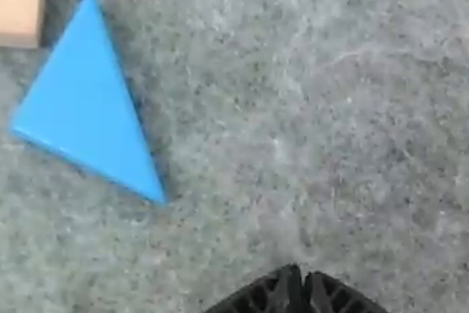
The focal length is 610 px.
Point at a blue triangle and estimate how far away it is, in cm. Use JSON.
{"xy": [89, 110], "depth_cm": 13.1}
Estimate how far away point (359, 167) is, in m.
0.16
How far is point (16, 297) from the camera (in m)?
0.13
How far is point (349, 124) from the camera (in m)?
0.16
